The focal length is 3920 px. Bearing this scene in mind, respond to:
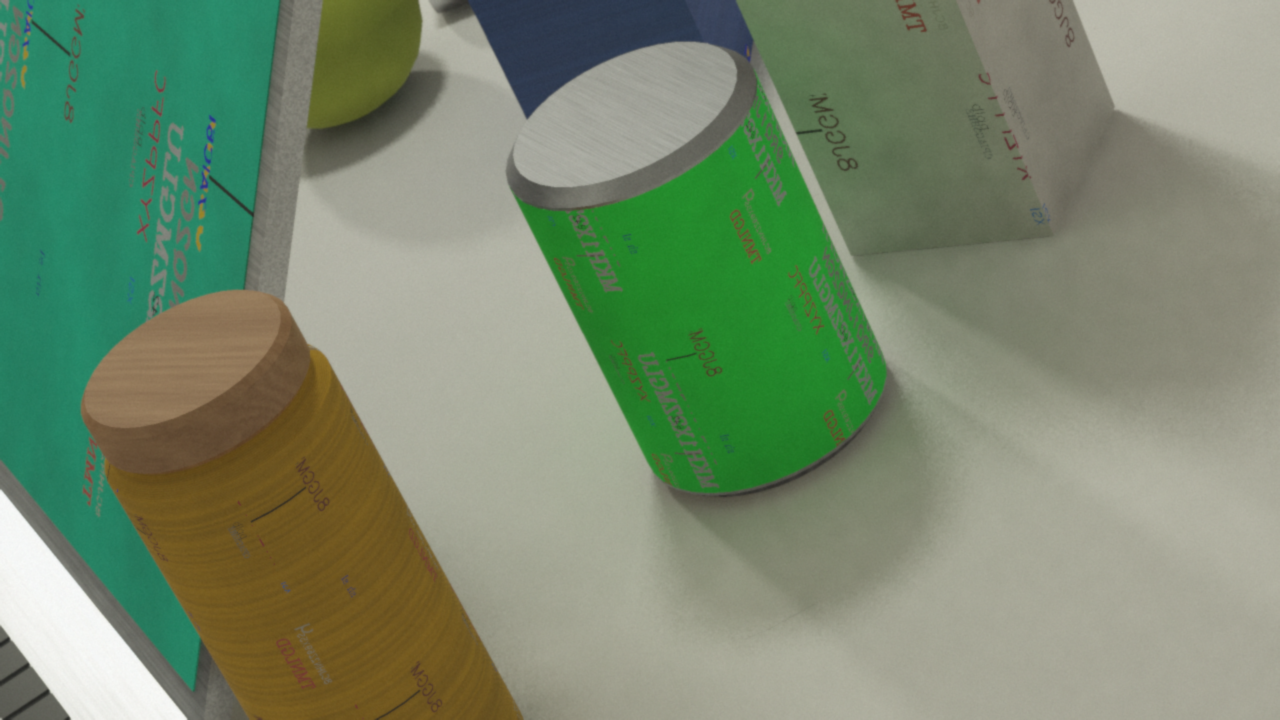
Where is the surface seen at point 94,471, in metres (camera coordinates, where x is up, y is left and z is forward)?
(-0.033, 0.162, 1.162)

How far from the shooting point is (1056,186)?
114.4cm

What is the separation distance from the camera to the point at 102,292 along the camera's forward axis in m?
1.154

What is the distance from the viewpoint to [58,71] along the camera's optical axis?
1.187 meters

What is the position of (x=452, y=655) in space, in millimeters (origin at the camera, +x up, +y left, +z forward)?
(-76, 48, 1006)

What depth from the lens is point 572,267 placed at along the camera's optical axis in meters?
1.062

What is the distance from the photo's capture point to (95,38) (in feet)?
3.797

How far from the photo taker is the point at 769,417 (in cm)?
107.8

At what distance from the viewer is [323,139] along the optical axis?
54.18 inches

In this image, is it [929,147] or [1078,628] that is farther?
[929,147]

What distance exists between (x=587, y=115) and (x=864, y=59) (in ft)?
0.313

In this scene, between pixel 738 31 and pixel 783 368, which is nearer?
pixel 783 368

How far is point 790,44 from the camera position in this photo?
3.709ft

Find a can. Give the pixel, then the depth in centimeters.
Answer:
(698, 268), 105.1 centimeters

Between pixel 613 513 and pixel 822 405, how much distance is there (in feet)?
0.242

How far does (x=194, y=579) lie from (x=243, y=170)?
132mm

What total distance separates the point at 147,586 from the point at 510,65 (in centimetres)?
23.5

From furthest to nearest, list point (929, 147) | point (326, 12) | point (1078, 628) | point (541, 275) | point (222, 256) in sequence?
point (326, 12)
point (541, 275)
point (929, 147)
point (222, 256)
point (1078, 628)
